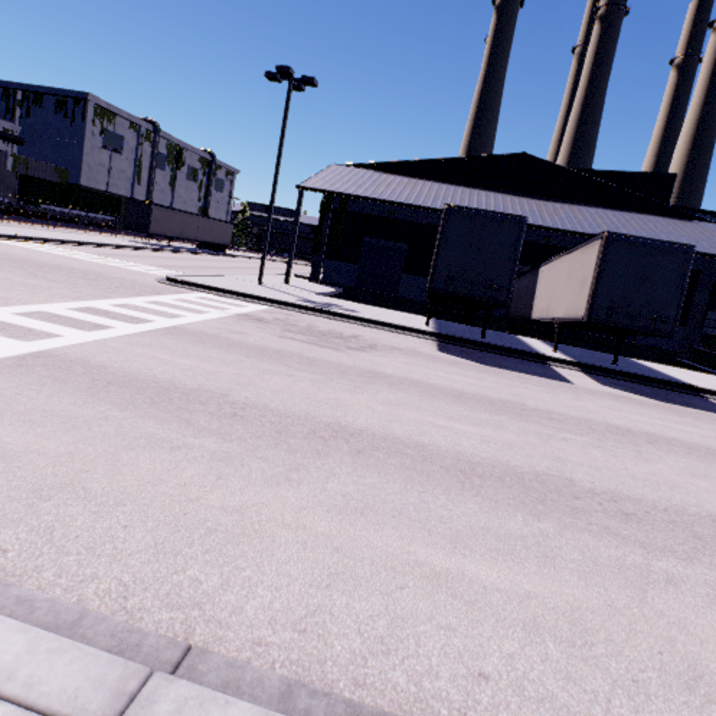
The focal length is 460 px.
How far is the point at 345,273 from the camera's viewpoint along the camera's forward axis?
3110 cm

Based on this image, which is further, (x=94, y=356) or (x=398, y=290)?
(x=398, y=290)

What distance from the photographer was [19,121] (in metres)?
56.0

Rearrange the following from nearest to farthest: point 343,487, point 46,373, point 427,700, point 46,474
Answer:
point 427,700 < point 46,474 < point 343,487 < point 46,373

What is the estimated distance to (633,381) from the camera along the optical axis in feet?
51.6

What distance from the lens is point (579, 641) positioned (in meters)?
3.43

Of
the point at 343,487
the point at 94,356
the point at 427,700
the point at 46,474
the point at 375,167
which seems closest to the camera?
the point at 427,700

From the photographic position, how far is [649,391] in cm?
1467

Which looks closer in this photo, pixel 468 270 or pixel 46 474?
pixel 46 474

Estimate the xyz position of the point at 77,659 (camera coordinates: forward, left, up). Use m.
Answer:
(2.27, 1.31, -1.40)

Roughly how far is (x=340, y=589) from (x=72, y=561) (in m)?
1.85

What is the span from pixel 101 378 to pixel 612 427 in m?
9.36

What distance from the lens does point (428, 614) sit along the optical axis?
340 centimetres

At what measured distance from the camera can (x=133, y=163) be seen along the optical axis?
6406cm

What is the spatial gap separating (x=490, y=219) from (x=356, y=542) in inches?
496

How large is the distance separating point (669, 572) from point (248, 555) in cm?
393

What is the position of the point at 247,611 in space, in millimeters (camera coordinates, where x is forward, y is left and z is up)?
(3116, 719, -1628)

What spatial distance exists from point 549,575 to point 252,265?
4202 centimetres

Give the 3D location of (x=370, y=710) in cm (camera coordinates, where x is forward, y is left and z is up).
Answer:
(255, -7, -183)

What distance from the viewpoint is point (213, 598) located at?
3.17 m

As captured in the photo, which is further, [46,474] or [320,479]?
[320,479]

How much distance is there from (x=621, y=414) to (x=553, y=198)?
21.4 m

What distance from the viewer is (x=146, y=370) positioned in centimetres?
742
